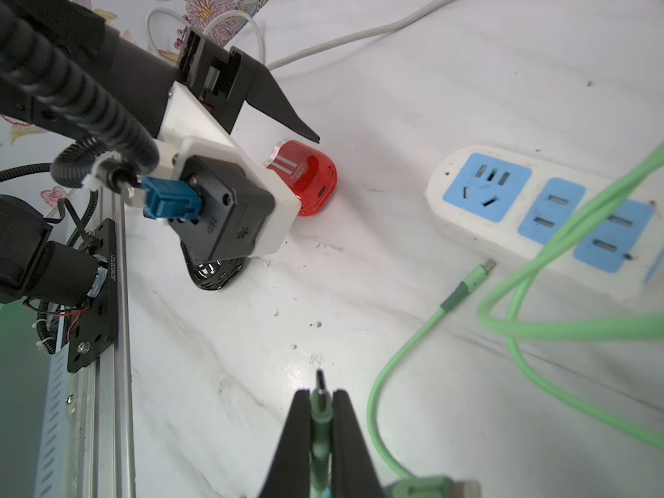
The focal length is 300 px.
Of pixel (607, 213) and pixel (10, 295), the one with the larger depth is pixel (10, 295).
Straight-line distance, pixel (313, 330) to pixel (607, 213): 0.17 m.
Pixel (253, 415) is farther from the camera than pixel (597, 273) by 0.08 m.
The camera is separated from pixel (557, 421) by 0.14 m.
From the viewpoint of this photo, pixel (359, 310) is 0.21 m away.
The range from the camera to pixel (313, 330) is 0.22 m.
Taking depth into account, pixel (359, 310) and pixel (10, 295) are 0.35 m apart.
